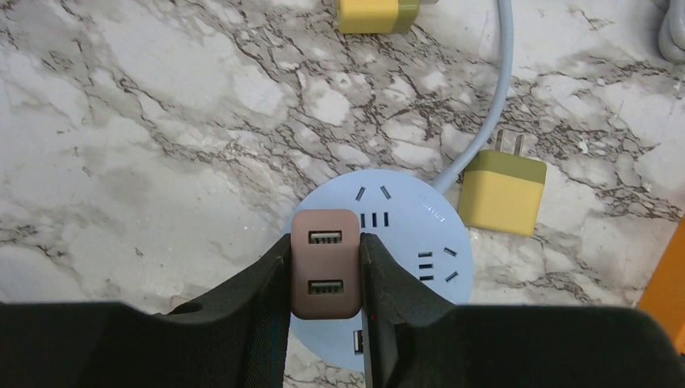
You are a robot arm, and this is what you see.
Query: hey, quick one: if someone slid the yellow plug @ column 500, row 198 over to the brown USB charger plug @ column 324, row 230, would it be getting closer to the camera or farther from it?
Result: closer
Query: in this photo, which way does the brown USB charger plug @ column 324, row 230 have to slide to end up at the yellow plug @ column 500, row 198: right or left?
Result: right
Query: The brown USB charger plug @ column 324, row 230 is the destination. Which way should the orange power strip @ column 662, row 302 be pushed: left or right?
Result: left
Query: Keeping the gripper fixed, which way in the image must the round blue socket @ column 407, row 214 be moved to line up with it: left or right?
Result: left
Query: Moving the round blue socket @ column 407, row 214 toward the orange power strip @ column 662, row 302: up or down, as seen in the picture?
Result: down
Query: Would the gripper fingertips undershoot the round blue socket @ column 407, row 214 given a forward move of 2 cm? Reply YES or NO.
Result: YES
